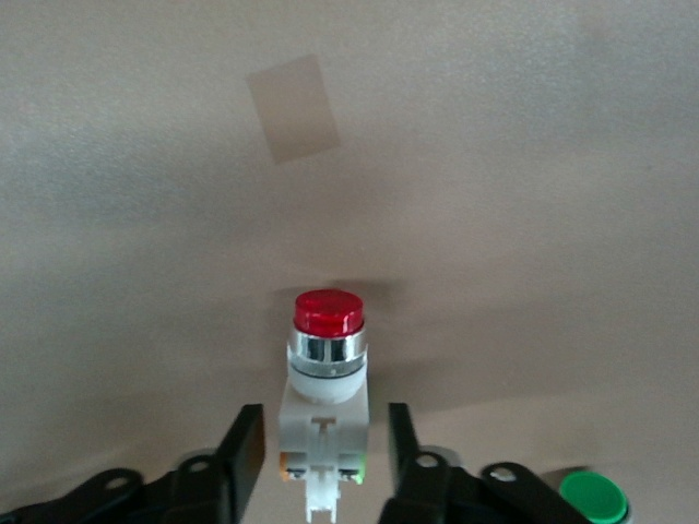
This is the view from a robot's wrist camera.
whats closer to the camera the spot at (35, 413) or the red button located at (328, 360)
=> Pretty sure it's the red button located at (328, 360).
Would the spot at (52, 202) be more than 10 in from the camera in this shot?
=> No
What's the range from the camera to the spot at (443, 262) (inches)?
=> Roughly 6.2 in from the viewpoint.
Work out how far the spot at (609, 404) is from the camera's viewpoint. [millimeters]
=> Maybe 177 mm.
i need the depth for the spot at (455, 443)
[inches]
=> About 7.3 in from the camera.
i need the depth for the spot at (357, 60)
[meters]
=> The camera is 0.134 m from the spot at (357, 60).
